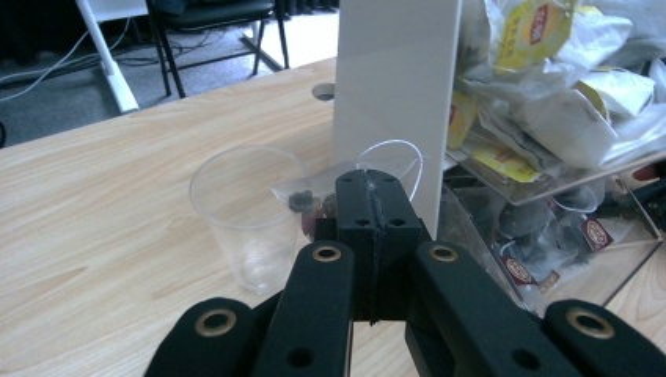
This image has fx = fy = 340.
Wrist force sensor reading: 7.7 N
Q1. Checking: how far is pixel x=437, y=267 from my camera right now? Roughly is fine.
A1. 7 centimetres

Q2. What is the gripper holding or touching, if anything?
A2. The gripper appears to be holding a small transparent bag with dark contents.

Q3. From this vantage point, how far off is pixel x=241, y=280? Roughly is fine.
A3. 24 centimetres

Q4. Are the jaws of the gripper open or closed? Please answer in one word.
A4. Closed

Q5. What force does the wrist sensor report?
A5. The wrist sensor reports a force of 7.7 N.

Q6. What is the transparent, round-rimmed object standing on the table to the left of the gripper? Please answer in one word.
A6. Cup

Q7. How far away from the viewer does the wooden table near x=95, y=204 sit? Roughly is fine.
A7. 30 centimetres

Q8. How far do you reckon pixel x=87, y=168 is from the wooden table near x=95, y=204? Roughly is fine.
A8. 5 centimetres

